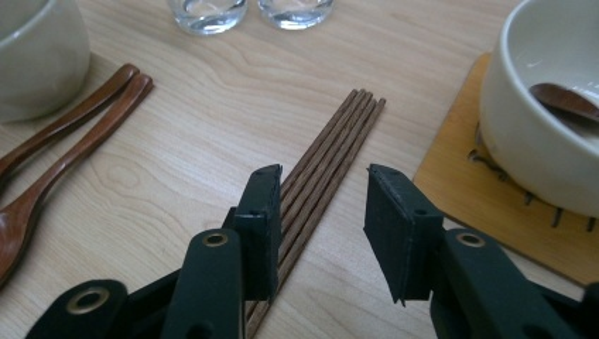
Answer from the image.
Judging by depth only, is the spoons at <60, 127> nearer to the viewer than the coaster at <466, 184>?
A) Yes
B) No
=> B
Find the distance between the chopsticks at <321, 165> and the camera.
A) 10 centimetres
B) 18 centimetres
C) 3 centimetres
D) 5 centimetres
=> B
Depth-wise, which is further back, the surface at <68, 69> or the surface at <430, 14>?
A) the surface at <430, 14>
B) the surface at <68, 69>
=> A
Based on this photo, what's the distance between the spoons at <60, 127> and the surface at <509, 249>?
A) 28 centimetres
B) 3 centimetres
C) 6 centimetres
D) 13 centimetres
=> A
